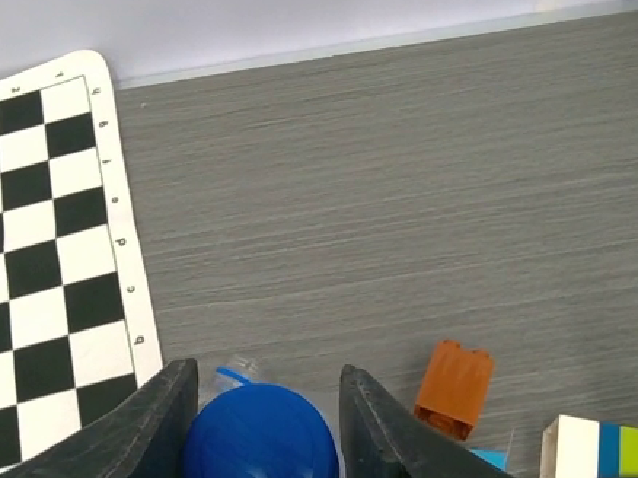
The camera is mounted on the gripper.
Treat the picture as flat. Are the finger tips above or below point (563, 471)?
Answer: Above
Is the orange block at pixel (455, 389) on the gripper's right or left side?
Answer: right
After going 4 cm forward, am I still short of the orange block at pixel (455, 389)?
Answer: Yes
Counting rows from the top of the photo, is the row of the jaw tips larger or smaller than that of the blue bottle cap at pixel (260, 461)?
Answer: Smaller
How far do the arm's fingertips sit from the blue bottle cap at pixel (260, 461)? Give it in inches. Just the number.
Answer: 1.2
